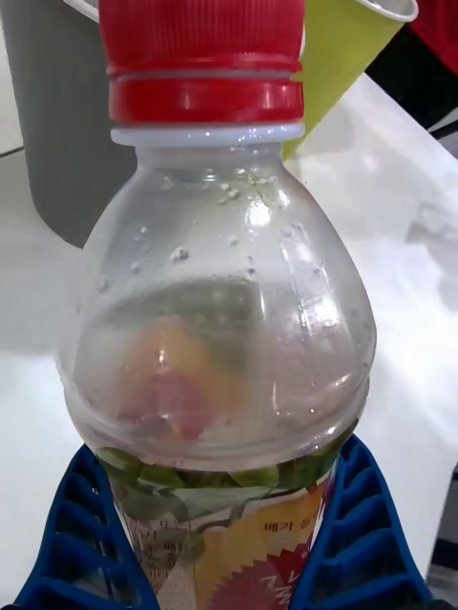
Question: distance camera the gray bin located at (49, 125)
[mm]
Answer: 264

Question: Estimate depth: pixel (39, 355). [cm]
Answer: 31.8

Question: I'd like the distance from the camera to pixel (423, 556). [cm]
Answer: 37.7

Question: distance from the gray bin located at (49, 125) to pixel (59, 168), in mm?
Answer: 37

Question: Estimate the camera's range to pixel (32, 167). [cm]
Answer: 32.0

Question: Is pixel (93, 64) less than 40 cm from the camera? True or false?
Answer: True.

